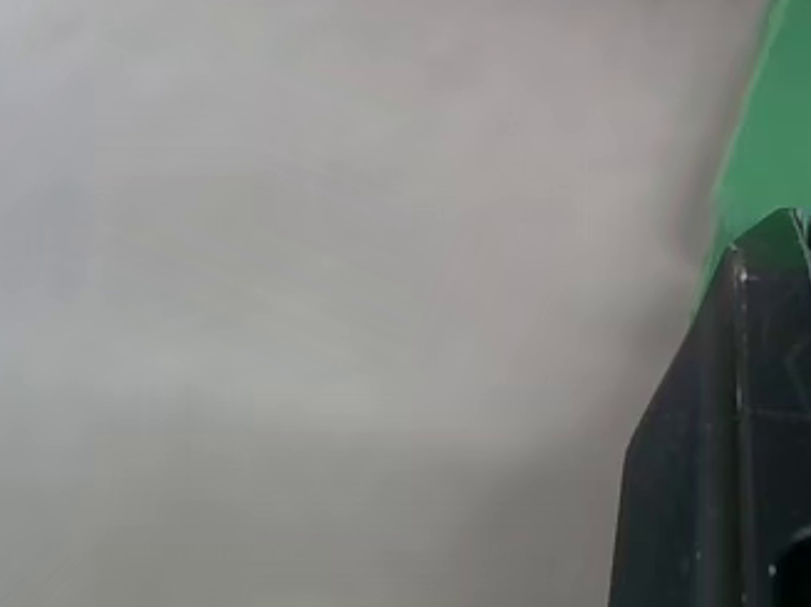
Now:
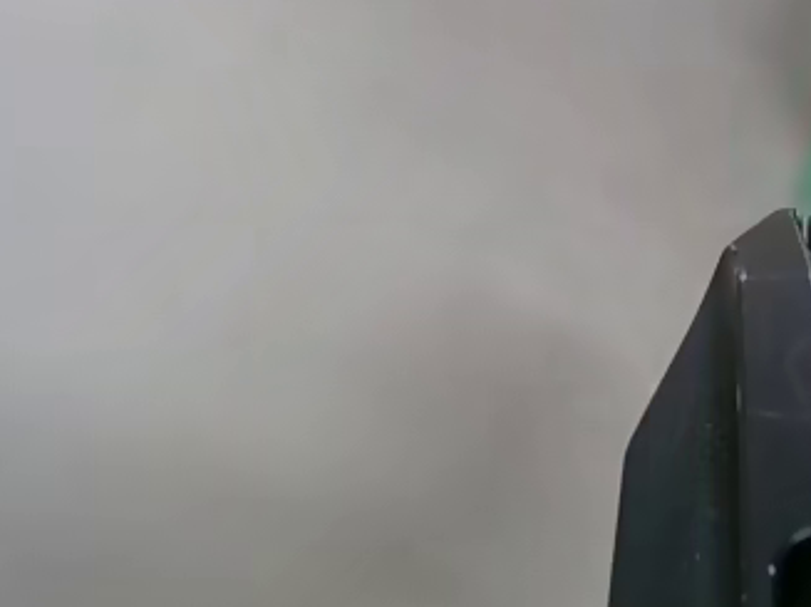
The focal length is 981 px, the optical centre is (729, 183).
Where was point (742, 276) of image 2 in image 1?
on the gripper
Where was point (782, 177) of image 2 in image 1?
[615, 357]
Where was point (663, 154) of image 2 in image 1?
[406, 363]
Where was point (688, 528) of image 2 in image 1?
on the gripper
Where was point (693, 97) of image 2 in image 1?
[455, 243]
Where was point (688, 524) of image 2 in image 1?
on the gripper
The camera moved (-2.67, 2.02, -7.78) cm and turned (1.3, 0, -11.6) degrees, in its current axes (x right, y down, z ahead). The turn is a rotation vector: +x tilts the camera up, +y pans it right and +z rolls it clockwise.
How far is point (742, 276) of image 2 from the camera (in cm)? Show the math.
Same point in image 1: it moves with the camera, so can't triangulate
Depth ~ 7.5 cm
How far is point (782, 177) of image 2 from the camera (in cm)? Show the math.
Same point in image 1: (615, 357)
Lens distortion: small
Corrected for the turn = (615, 357) rotated by (-1.3, 0, 11.6) degrees = (580, 353)
Disparity in x = 580 - 782 = -202 px
Pixels from centre = 580 - 729 = -149 px
Depth = (focal length * move right - pixels from centre * move ahead) / disparity = (981 * (-2.67) - (-149) * (-7.78)) / (-202) = (-2619.27 - 1159.22) / (-202) = -3778.49 / (-202) = 18.7 cm
